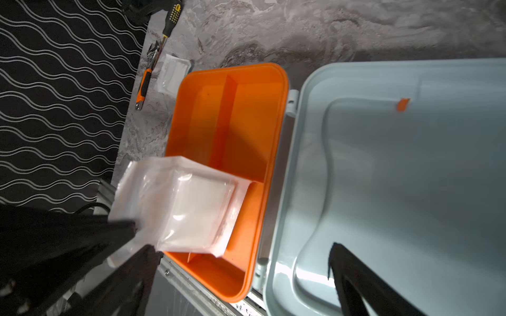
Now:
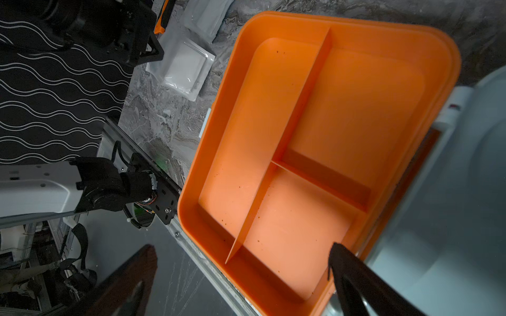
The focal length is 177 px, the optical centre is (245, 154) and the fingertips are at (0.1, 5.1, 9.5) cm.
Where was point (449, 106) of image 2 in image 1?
[289, 102]
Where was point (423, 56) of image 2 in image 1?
[276, 78]
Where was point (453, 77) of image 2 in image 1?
[286, 86]
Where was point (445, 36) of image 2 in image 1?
[277, 66]
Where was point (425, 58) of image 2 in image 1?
[277, 79]
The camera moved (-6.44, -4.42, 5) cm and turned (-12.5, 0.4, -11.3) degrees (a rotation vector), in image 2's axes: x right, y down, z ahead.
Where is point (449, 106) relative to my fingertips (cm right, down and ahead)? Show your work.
In image 1: (289, 102)
Lens distortion: small
Without the rotation = (289, 102) rotated by (12.5, -0.4, 11.3) degrees = (306, 68)
Parallax in x = 306 - 449 = -143 px
Pixels from centre = 306 - 245 = 61 px
Depth = (focal length * move right - pixels from centre * move ahead) / parallax = (177 * (-6.44) - 61 * 5) / (-143) = (-1139.88 - 305) / (-143) = -1444.88 / (-143) = 10.1 cm
Right of the camera ≈ 11.7 cm
Down from the camera ≈ -2.6 cm
From the fingertips = (right, down, depth) - fingertips = (11.7, -2.6, 10.1) - (0.1, 5.1, 9.5) = (11.6, -7.7, 0.6) cm
Between the fingers? no
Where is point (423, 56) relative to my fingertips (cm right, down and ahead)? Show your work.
In image 1: (276, 78)
Lens distortion: small
Without the rotation = (276, 78) rotated by (12.5, -0.4, 11.3) degrees = (299, 36)
Parallax in x = 299 - 423 = -124 px
Pixels from centre = 299 - 245 = 54 px
Depth = (focal length * move right - pixels from centre * move ahead) / parallax = (177 * (-6.44) - 54 * 5) / (-124) = (-1139.88 - 270) / (-124) = -1409.88 / (-124) = 11.4 cm
Right of the camera ≈ 11.5 cm
Down from the camera ≈ -5.9 cm
From the fingertips = (right, down, depth) - fingertips = (11.5, -5.9, 11.4) - (0.1, 5.1, 9.5) = (11.4, -11.0, 1.9) cm
Between the fingers? no
